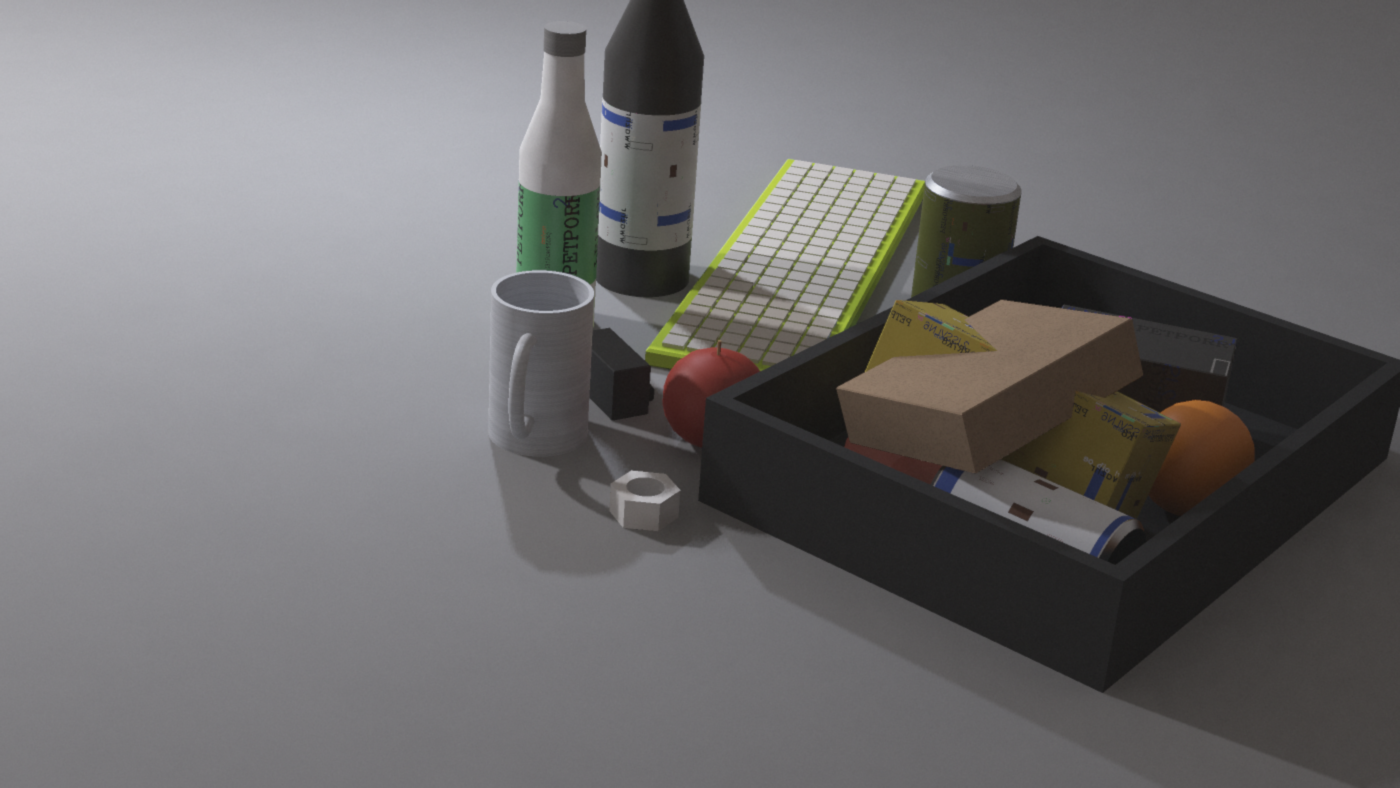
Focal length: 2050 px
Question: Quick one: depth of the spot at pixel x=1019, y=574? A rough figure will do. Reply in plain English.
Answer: The image puts the spot at pixel x=1019, y=574 at a depth of 1.2 meters.

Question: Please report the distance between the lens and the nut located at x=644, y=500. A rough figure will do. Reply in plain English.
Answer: The camera depth at the nut located at x=644, y=500 is 1.3 meters.

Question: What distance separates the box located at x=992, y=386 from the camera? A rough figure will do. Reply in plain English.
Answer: The box located at x=992, y=386 lies at roughly 1.2 meters from the camera.

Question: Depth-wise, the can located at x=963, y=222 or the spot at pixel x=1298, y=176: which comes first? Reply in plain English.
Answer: Of the can located at x=963, y=222 and the spot at pixel x=1298, y=176, the lower depth value goes to the can located at x=963, y=222.

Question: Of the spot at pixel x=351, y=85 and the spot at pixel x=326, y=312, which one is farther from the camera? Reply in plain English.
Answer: Of the spot at pixel x=326, y=312 and the spot at pixel x=351, y=85, the more distant from the viewpoint is the spot at pixel x=351, y=85.

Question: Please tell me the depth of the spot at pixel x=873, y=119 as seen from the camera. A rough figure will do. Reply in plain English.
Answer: The z-distance from the camera to the spot at pixel x=873, y=119 is 2.0 meters.

